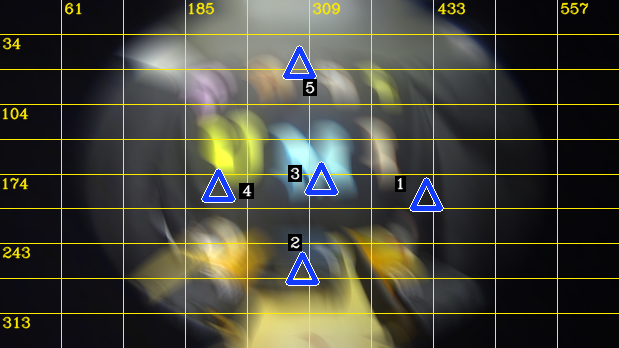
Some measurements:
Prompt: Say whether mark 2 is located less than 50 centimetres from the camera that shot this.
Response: yes

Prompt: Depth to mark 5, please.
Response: 77 centimetres

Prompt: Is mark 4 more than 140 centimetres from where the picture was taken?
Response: no

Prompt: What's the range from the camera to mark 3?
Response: 79 centimetres

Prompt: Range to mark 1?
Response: 80 centimetres

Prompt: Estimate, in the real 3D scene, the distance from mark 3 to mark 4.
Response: 56 centimetres

